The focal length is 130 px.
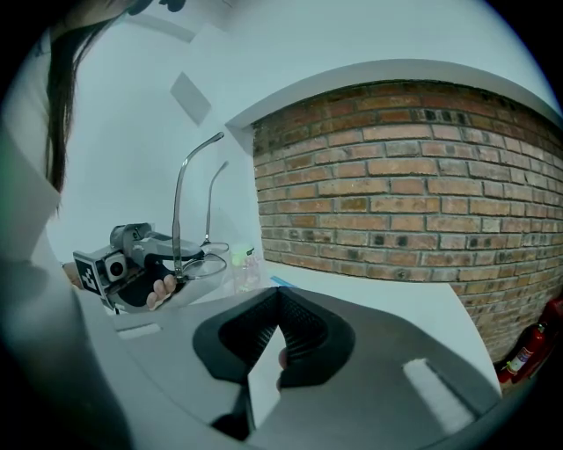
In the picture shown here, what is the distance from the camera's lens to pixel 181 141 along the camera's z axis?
434mm

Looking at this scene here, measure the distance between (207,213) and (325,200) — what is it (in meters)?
0.477

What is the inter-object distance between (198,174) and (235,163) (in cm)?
17.1

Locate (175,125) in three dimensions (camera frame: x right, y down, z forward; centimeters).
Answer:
(-45.9, -42.4, 39.9)

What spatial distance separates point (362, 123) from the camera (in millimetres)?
356

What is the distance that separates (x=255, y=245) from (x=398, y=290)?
2.045ft

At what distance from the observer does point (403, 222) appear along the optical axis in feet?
1.132

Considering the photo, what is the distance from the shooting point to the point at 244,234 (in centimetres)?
61.2

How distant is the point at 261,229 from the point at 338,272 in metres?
0.405

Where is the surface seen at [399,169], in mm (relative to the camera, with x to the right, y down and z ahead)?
(381, -176, 328)

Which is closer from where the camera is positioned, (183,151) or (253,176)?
(183,151)

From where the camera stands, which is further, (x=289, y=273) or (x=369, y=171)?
(x=289, y=273)

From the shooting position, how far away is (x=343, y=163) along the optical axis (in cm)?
41.9

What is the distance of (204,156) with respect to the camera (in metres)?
0.481

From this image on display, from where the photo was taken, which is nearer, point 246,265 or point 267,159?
point 246,265

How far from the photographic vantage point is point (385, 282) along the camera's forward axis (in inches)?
14.66

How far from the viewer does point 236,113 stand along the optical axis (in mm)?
431
